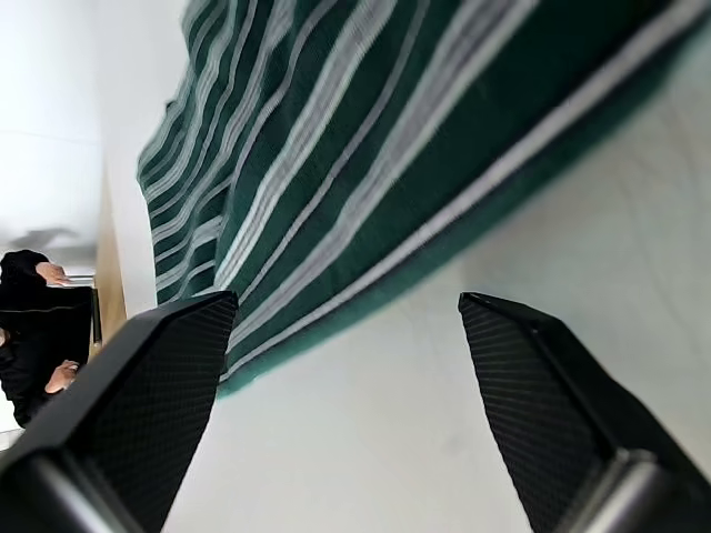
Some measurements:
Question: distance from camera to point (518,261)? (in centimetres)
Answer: 8.8

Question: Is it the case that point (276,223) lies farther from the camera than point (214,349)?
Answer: yes

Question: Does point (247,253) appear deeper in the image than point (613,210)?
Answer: yes

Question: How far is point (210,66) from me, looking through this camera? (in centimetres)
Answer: 21.0

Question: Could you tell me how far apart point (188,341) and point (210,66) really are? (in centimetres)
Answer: 20.9

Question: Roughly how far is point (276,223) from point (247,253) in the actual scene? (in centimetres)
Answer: 3.2

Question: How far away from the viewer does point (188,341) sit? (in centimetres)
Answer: 7.4

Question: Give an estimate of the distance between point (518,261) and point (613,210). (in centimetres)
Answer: 2.3

